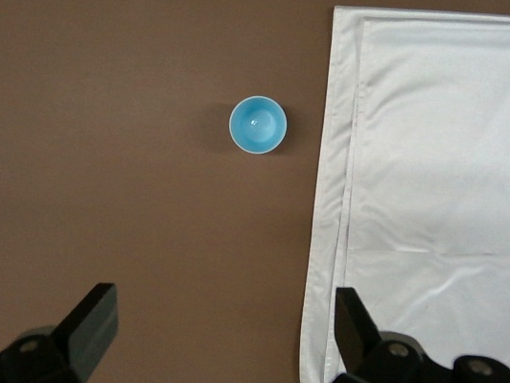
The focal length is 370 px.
- How broad is the blue cup?
A) 8 centimetres B) 18 centimetres
- A
- So how far away from us is the cloth in this picture?
A) 29 centimetres B) 58 centimetres
- B
